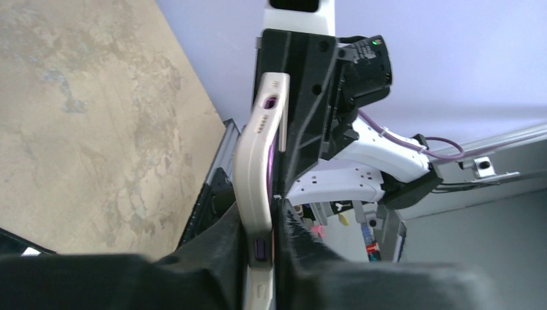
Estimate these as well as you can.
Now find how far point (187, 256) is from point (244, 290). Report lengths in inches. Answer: 1.9 in.
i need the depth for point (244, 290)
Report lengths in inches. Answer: 4.4 in.
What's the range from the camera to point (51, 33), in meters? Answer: 0.332 m.
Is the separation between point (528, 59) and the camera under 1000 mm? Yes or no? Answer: Yes.
